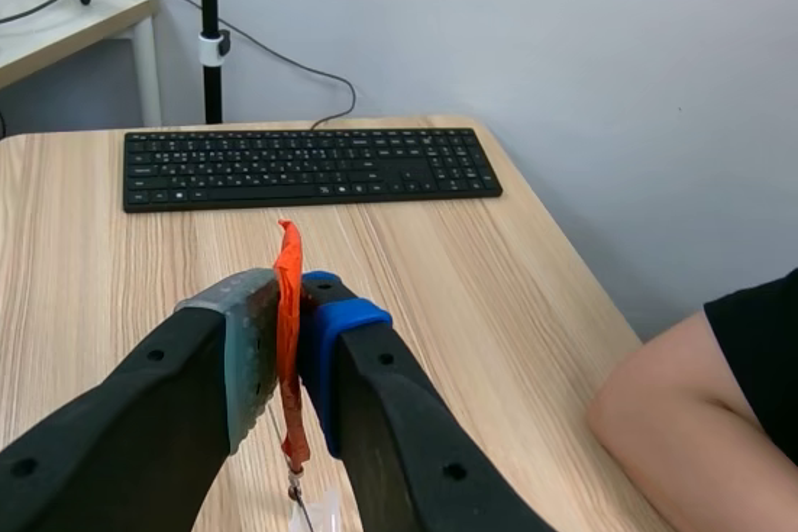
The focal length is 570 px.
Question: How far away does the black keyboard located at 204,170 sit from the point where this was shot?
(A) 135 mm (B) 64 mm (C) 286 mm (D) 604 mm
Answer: (D) 604 mm

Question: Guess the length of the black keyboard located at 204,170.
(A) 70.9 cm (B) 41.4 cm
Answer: (B) 41.4 cm

